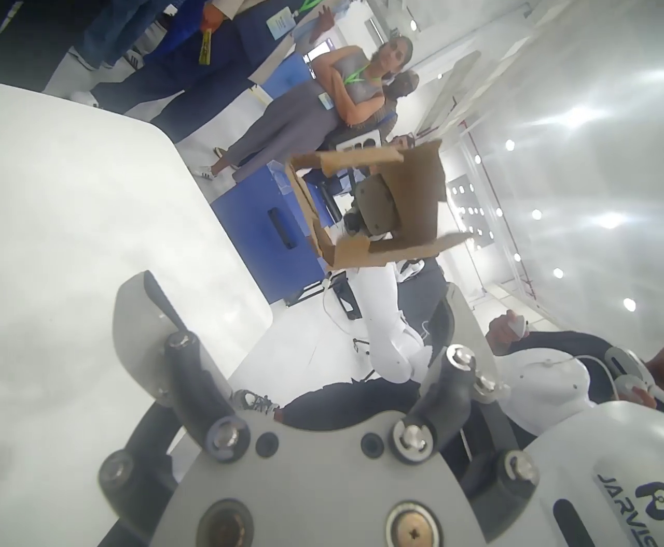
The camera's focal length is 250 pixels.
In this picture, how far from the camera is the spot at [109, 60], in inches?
Somewhere near 52.8 inches.
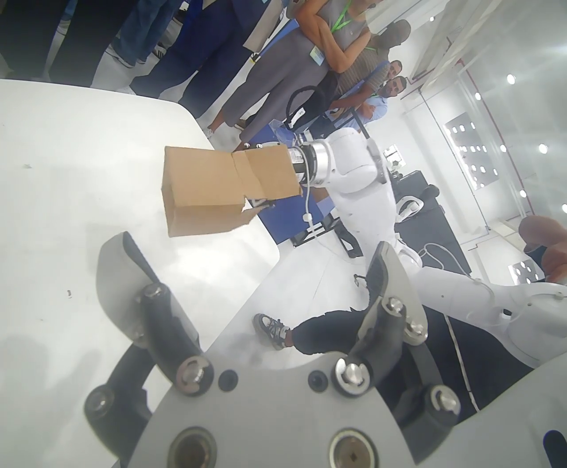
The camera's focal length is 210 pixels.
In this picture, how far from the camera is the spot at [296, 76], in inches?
Somewhere near 52.3 inches.
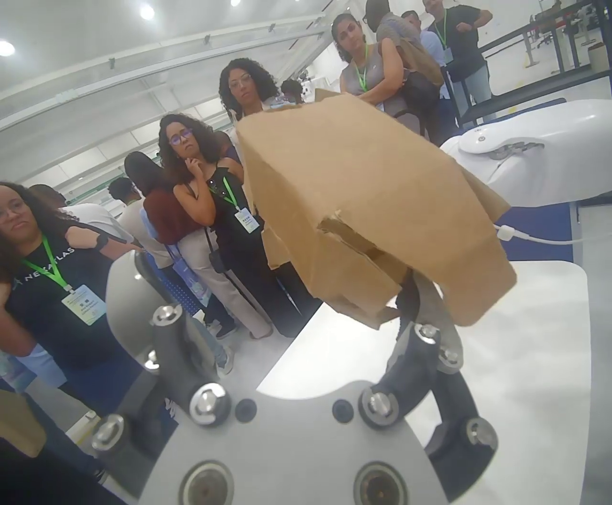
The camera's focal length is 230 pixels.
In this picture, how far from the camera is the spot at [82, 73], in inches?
Somewhere near 119.5 inches.
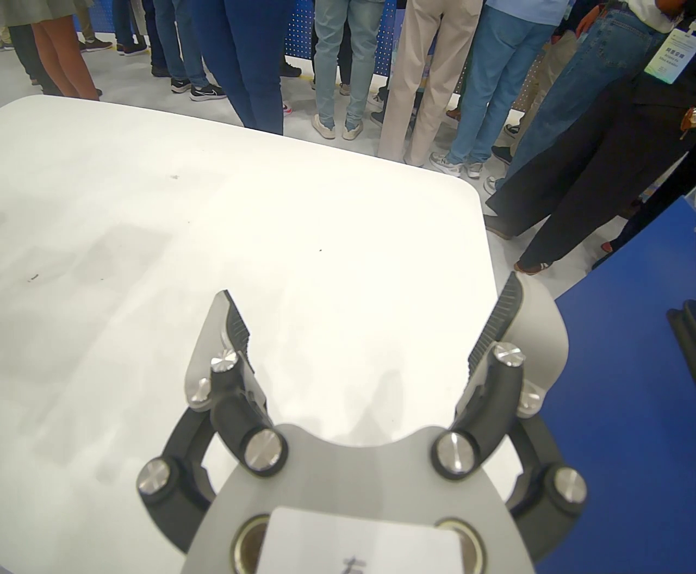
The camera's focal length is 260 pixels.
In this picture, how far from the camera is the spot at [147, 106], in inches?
Somewhere near 69.9 inches.
